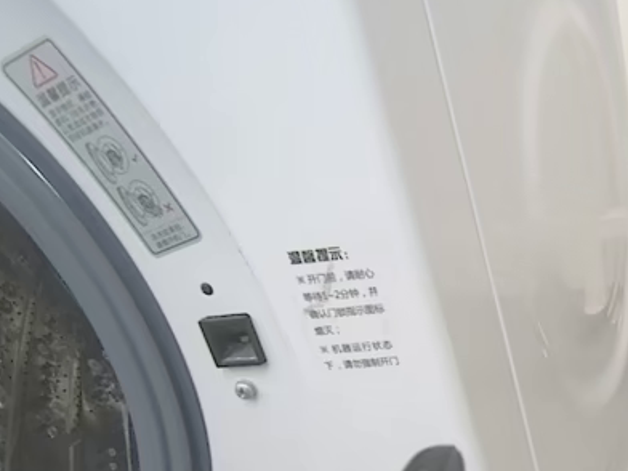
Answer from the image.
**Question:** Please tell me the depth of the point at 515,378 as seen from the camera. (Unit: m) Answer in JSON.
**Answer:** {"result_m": 0.305}

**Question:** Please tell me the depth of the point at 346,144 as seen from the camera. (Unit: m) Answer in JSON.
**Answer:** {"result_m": 0.256}

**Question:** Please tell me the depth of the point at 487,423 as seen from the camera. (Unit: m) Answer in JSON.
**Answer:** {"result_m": 0.283}

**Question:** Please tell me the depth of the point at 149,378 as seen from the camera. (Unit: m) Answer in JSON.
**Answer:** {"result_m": 0.353}

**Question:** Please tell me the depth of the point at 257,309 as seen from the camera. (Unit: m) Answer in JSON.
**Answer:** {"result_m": 0.316}

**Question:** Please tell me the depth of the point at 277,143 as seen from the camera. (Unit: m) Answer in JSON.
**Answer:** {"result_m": 0.266}

